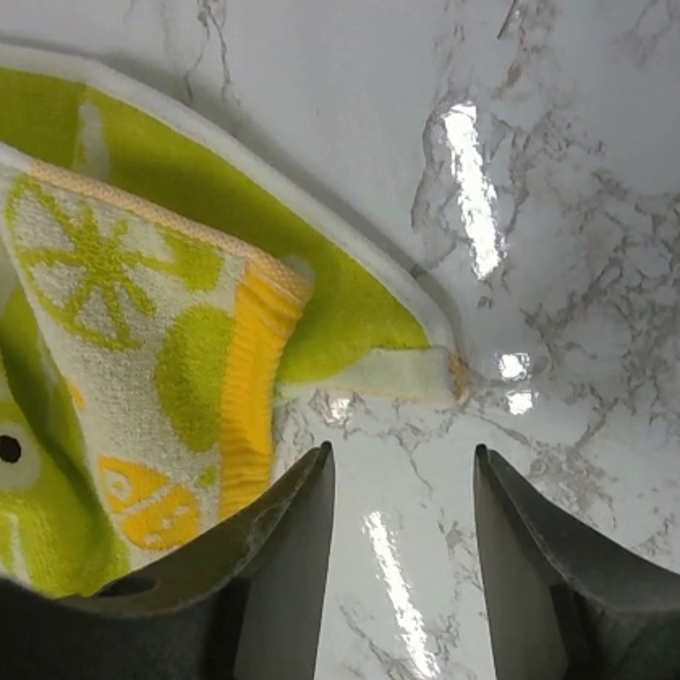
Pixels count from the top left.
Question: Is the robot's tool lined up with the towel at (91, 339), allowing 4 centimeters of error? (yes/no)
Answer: no

